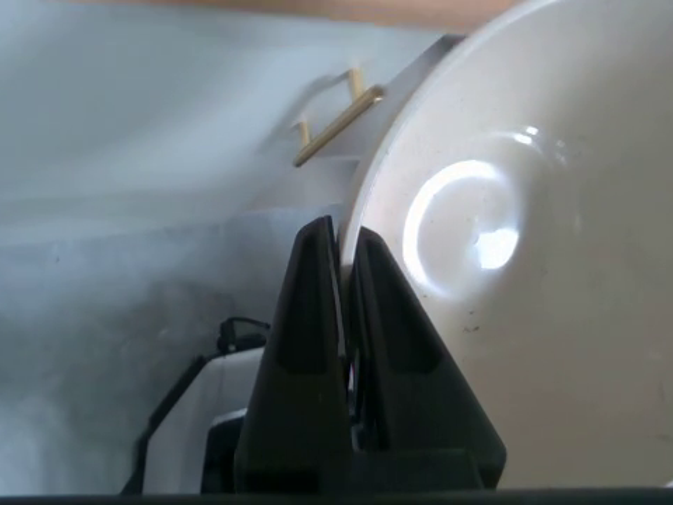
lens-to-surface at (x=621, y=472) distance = 13.9 centimeters.
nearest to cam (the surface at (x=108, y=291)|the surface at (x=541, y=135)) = The surface at (x=541, y=135).
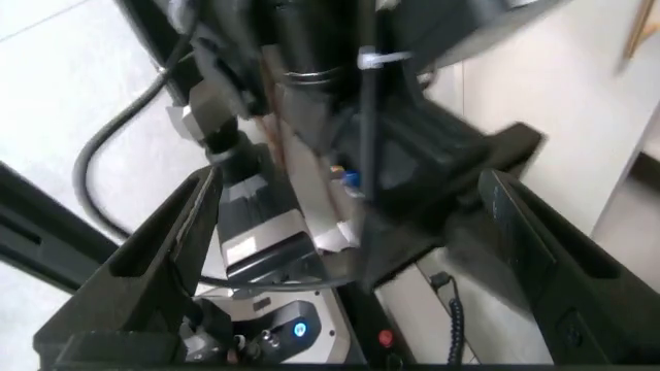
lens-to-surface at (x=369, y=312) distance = 74.5 centimeters.
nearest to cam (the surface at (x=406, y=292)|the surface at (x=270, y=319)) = The surface at (x=270, y=319).
